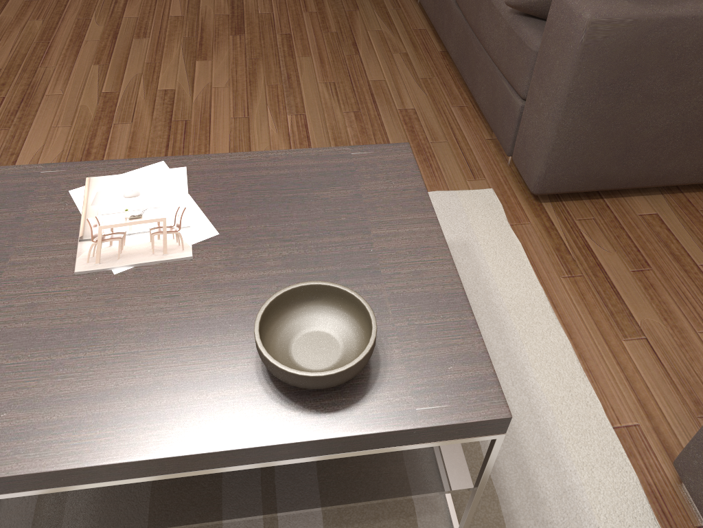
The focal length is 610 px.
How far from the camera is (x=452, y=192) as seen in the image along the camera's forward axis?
2408mm

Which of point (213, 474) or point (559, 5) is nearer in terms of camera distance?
point (213, 474)

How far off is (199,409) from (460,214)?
149 cm

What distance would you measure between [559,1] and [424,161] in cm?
81

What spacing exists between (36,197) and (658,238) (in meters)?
2.05

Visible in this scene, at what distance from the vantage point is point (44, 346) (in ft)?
3.72

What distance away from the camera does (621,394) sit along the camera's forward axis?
1.76m

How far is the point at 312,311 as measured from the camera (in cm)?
118

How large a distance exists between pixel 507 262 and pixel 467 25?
132 centimetres

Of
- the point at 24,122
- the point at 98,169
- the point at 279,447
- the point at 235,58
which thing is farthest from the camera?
the point at 235,58

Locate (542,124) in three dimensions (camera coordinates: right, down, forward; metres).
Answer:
(0.68, -0.50, 2.17)

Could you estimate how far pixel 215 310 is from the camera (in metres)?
1.21

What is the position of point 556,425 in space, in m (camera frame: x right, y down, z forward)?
(0.56, 0.44, 1.67)

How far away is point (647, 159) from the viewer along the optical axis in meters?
2.26

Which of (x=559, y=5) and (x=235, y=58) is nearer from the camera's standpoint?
(x=559, y=5)

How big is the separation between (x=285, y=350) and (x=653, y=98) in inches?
65.1

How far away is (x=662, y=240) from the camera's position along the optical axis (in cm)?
225

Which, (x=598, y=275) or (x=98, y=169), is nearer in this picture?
(x=98, y=169)

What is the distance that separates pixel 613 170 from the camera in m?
2.27

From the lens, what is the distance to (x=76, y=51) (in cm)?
318

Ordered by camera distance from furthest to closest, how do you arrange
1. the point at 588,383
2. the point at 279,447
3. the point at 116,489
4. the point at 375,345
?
the point at 588,383 > the point at 116,489 > the point at 375,345 > the point at 279,447

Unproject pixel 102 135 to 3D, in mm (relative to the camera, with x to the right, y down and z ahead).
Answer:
(-1075, -553, 2630)

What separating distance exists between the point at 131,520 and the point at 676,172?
2.20 m
